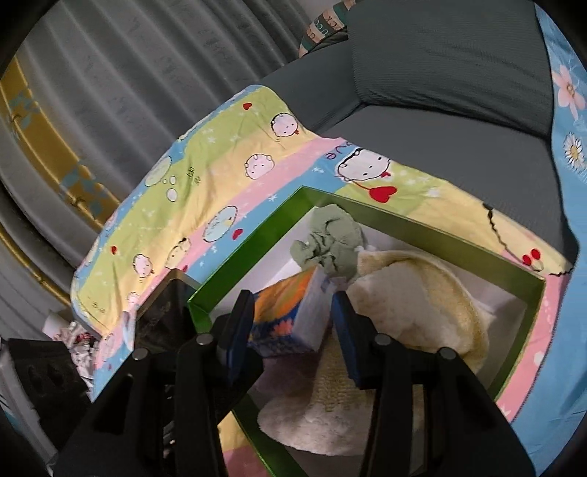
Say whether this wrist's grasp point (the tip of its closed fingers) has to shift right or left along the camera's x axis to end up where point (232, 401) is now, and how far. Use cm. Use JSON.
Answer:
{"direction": "left", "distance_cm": 2.9}

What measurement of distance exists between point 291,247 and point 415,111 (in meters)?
0.464

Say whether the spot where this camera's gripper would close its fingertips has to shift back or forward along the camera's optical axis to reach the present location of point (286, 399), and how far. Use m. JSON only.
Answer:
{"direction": "back", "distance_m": 0.020}

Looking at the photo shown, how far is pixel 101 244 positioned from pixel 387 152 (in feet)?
2.694

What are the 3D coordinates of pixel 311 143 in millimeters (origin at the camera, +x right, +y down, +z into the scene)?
(40, -235, 513)

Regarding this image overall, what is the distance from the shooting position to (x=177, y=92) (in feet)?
2.426

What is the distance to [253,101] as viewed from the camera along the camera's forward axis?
1.665 feet

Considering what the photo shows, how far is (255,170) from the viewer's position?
0.544 metres

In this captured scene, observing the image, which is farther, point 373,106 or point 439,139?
point 373,106

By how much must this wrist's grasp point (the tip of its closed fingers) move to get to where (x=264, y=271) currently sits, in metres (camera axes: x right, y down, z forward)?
(-0.040, 0.003, 0.153)

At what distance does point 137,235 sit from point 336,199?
0.564 meters

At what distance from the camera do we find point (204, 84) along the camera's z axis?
0.758 meters

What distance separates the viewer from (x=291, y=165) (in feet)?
1.597

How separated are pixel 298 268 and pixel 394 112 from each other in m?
0.474

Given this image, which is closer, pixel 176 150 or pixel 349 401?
pixel 349 401

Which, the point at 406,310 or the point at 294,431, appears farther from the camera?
the point at 406,310

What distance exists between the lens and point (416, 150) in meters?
0.333

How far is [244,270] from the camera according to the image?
26.7cm

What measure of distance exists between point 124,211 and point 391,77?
81.7 centimetres

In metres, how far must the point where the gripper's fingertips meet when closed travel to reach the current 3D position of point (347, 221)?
0.126

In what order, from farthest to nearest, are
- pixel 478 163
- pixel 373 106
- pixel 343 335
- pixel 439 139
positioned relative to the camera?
1. pixel 373 106
2. pixel 439 139
3. pixel 478 163
4. pixel 343 335

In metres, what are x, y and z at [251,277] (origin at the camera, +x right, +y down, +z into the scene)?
(-0.054, 0.047, 0.275)

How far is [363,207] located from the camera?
7.89 inches

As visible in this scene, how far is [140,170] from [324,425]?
42.61 inches

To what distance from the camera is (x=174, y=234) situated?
0.547 m

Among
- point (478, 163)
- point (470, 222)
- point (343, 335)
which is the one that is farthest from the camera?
point (478, 163)

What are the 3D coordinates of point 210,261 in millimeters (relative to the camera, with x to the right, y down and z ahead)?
(-162, 41, 408)
